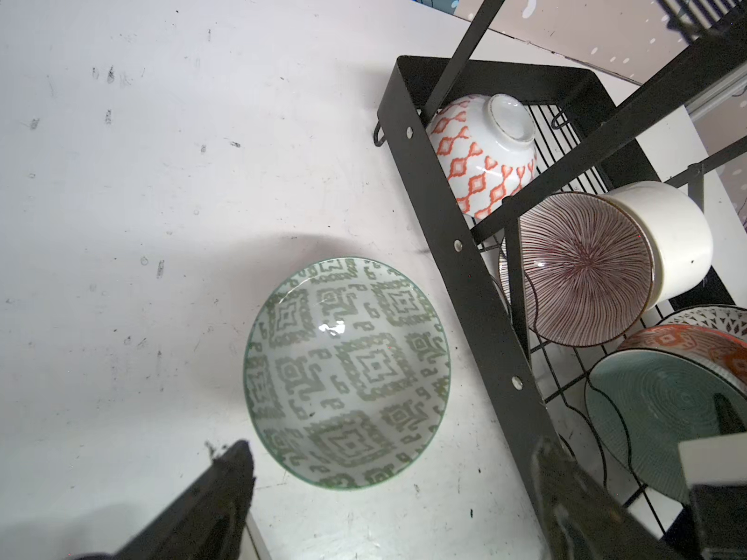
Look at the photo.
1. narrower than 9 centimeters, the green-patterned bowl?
No.
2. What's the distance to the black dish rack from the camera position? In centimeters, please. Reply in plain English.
That's 21.0 centimeters.
